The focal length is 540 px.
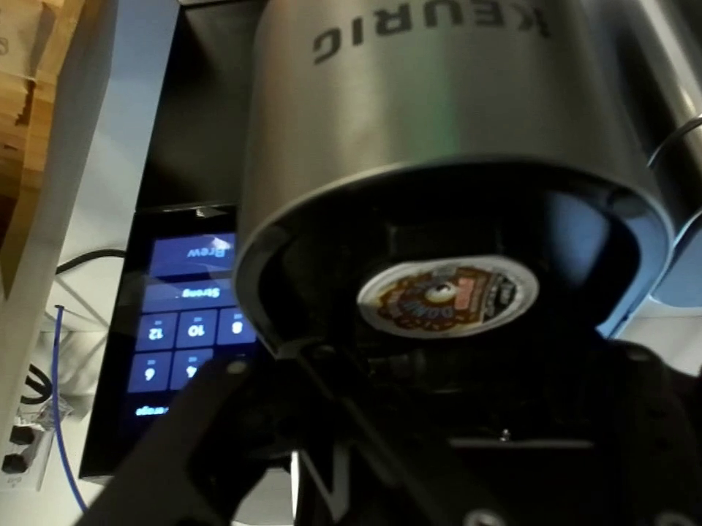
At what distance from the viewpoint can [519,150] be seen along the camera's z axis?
0.346 feet

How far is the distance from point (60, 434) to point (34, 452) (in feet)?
0.333

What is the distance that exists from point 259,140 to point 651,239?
0.327ft

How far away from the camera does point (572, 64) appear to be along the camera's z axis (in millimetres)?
126

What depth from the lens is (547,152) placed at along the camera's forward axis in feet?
0.350

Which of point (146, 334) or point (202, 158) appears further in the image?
point (202, 158)

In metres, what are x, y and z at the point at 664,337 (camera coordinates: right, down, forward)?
(0.523, 0.125, 0.898)

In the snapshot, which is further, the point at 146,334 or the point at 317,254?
the point at 146,334

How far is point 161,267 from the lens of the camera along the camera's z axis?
0.246 m

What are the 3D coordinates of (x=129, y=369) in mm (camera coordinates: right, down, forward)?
(-92, 44, 223)

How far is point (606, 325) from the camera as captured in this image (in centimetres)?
17.5

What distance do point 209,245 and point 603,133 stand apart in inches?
7.11

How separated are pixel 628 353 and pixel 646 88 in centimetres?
24.3

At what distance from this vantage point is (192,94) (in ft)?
0.986

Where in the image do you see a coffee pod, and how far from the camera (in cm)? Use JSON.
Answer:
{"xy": [447, 295], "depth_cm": 16.0}

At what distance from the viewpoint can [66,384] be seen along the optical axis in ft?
2.747

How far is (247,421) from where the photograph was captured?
108 millimetres

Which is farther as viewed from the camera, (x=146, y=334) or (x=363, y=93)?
(x=146, y=334)
